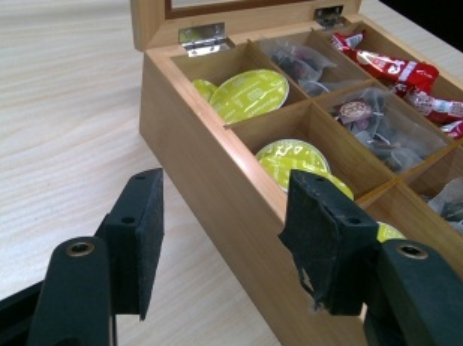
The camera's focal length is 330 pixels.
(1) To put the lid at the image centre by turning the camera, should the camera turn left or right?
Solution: Left.
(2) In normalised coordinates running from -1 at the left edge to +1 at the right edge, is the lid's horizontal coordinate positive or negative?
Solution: Negative.
